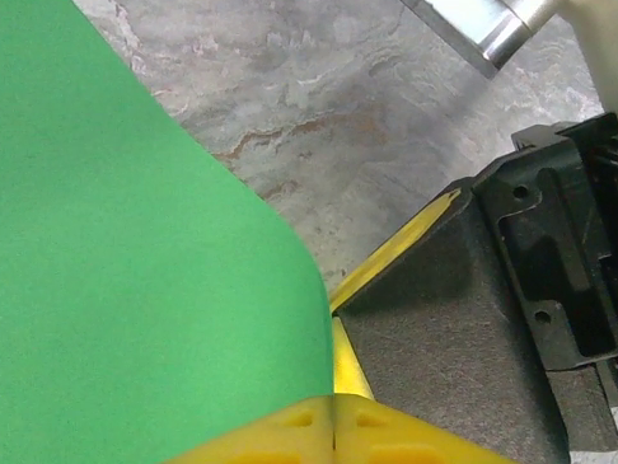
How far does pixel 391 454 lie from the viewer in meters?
0.070

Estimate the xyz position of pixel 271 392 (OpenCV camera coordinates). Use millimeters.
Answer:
(-10, 43, 134)

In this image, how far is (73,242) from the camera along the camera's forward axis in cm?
11.6

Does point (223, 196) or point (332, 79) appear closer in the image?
point (223, 196)

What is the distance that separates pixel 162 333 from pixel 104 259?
22 mm

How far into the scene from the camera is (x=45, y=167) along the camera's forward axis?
0.378 ft

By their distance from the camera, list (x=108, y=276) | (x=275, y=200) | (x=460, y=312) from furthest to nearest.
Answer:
(x=275, y=200)
(x=108, y=276)
(x=460, y=312)

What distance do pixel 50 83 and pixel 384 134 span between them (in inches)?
3.96

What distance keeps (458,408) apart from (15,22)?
13.1 cm

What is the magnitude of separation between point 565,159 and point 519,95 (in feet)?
0.434

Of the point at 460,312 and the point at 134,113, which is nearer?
the point at 460,312

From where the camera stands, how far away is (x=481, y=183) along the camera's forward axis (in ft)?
0.316

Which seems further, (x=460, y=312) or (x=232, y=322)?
(x=232, y=322)

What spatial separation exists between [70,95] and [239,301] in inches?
2.57

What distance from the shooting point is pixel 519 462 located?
10.1cm

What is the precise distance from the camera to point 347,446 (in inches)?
2.75

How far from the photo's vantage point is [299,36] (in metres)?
0.157

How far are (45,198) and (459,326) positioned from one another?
3.74 inches

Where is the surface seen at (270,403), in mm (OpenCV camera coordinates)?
(-10, 46, 134)

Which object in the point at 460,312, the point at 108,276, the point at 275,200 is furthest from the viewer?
the point at 275,200

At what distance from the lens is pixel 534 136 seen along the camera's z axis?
0.119 metres

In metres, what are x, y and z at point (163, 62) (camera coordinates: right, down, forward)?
(-0.039, -0.045, 0.134)

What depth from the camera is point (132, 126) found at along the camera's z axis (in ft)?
0.412
